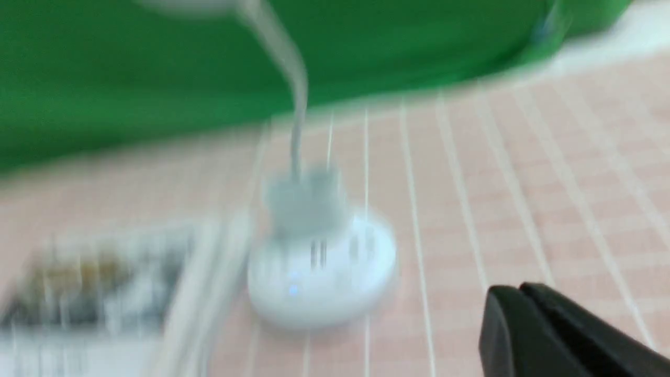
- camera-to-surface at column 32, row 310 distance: 397 mm
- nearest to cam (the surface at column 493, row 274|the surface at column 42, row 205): the surface at column 493, row 274
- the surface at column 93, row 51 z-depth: 513 mm
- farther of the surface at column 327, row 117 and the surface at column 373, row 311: the surface at column 327, row 117
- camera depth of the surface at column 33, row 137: 572 mm
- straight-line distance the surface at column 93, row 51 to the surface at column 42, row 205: 185 mm
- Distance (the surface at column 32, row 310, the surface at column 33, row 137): 267 mm
